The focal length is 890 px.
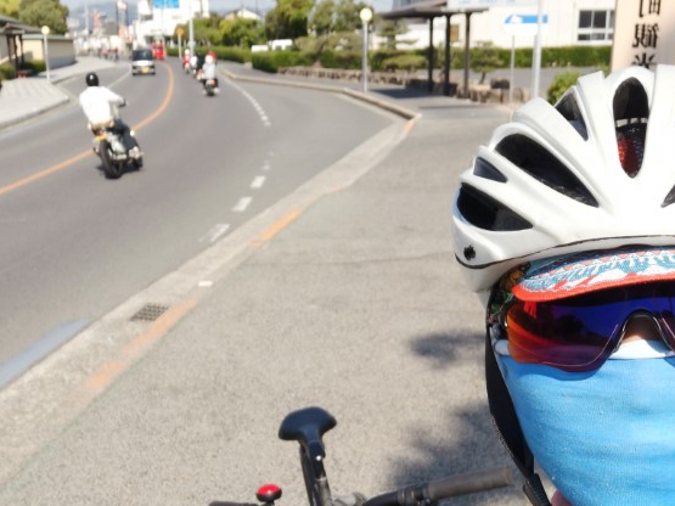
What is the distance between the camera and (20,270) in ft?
30.6

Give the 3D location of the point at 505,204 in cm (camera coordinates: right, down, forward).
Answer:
(26, -7, 139)

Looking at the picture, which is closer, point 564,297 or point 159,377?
point 564,297

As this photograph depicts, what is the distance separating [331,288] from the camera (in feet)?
26.6

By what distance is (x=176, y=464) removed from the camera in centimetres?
470

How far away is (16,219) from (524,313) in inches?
466

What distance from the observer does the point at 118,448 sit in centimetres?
492

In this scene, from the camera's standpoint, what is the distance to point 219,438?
5.01 metres

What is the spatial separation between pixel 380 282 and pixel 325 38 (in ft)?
159

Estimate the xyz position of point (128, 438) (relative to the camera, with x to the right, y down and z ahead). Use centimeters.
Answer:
(-121, 107, 505)

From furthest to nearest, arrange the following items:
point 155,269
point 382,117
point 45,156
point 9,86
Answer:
point 9,86, point 382,117, point 45,156, point 155,269

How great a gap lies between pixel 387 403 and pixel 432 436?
1.83 feet

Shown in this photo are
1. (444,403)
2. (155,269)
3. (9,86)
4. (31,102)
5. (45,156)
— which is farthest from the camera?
(9,86)

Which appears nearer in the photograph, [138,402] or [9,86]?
[138,402]

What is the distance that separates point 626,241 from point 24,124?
92.1 feet

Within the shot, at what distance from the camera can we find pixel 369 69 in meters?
46.5

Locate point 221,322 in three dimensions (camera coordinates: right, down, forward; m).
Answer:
(-0.94, 0.57, 7.17)

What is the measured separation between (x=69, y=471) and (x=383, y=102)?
25.9 metres

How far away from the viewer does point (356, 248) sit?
31.7 ft

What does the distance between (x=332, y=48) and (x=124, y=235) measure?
4480cm

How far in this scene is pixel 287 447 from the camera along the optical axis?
483 centimetres

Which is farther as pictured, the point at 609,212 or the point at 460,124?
the point at 460,124

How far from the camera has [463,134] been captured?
63.2 feet
